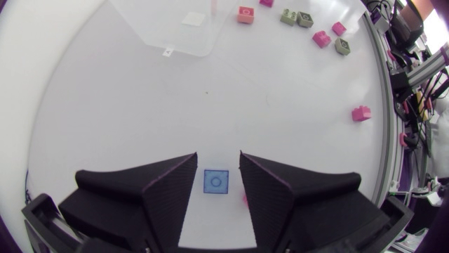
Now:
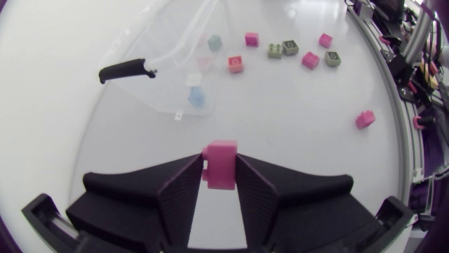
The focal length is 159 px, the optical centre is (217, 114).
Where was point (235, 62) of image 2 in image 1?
[246, 13]
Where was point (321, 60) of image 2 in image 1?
[331, 44]
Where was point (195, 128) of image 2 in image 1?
[185, 69]
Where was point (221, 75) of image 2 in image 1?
[226, 21]
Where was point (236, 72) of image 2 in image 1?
[245, 22]
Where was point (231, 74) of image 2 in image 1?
[238, 23]
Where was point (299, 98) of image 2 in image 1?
[304, 69]
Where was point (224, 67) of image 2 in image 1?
[232, 14]
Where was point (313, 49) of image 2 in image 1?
[326, 31]
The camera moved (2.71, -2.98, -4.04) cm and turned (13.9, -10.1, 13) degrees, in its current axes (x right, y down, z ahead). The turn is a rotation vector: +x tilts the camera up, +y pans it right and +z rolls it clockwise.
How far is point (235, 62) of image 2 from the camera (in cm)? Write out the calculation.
In image 1: (246, 13)
Lens distortion: too large to triangulate
Depth ≈ 33.5 cm
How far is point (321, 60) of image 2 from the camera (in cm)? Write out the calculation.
In image 1: (331, 44)
Lens distortion: too large to triangulate
Depth ≈ 30.2 cm
